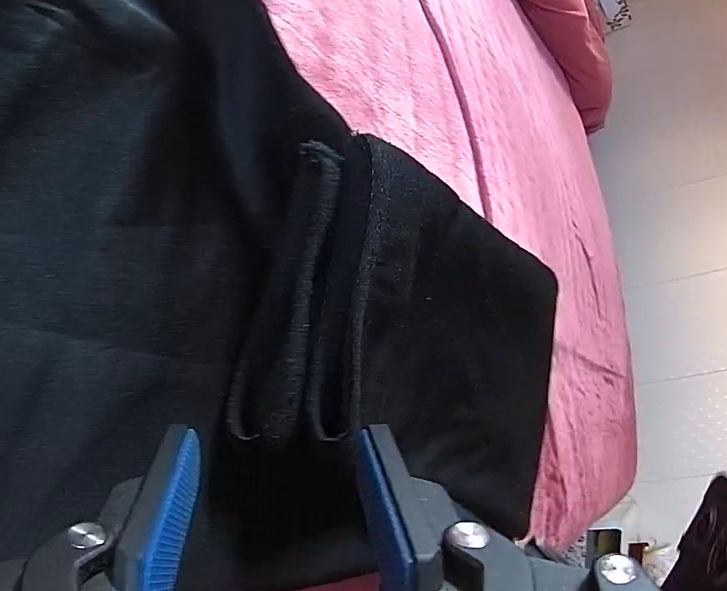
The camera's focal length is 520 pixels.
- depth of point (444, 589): 7.2 centimetres
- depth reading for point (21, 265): 12.5 centimetres
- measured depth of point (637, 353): 190.5 centimetres
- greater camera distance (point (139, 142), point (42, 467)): point (139, 142)
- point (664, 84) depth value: 196.6 centimetres
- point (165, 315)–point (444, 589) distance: 12.7 centimetres
